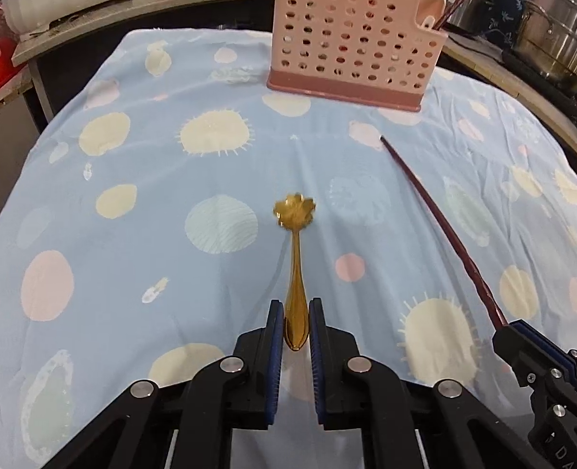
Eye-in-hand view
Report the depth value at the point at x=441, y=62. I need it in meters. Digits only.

0.549

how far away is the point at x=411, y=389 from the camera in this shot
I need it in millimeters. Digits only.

72

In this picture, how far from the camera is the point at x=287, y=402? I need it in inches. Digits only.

5.1

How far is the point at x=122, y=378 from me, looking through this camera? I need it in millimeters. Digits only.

123

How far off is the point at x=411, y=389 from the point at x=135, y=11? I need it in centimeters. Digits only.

63.5

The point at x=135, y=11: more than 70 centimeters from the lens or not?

No

